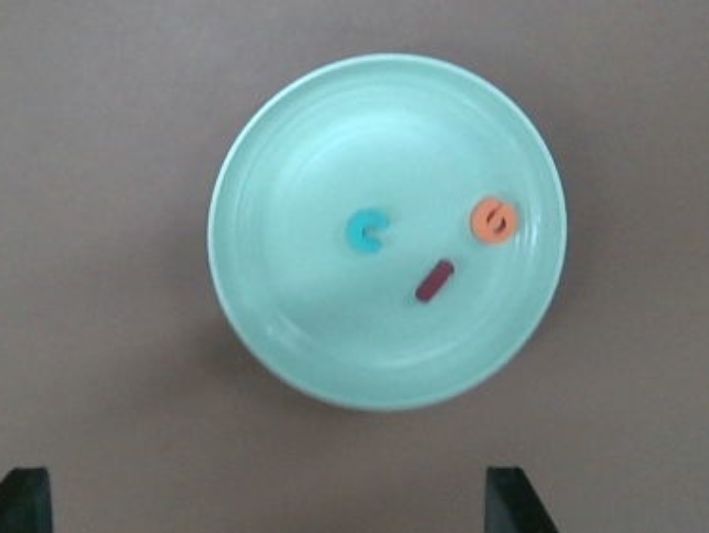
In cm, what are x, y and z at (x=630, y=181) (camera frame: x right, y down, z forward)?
(16.1, -5.1, 43.5)

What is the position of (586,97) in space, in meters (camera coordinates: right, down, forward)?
(0.133, -0.097, 0.422)

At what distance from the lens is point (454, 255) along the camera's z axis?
0.430 m

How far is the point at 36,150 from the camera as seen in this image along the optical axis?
0.400 metres

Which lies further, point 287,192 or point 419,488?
point 419,488

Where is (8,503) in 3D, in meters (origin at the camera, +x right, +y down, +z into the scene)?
(-0.063, 0.043, 0.133)

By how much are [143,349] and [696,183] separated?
34.0cm

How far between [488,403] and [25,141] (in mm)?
311

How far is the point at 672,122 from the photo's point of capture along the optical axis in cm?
43.0

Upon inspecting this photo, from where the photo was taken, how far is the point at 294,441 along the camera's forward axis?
450 mm

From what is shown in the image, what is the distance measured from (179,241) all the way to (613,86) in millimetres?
265

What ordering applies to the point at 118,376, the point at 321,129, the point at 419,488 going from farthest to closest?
1. the point at 419,488
2. the point at 118,376
3. the point at 321,129

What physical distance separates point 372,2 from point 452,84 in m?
0.065

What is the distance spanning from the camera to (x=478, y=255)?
1.413 ft

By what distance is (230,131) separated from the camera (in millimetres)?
408

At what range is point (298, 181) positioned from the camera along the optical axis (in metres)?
0.413

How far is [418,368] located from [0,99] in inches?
11.07

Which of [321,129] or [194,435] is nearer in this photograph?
[321,129]

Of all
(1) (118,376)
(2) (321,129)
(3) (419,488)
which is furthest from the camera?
(3) (419,488)

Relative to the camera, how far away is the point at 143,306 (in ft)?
1.395

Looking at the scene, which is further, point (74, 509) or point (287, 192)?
point (74, 509)

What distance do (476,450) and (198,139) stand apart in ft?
0.822

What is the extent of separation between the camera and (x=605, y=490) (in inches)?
18.67
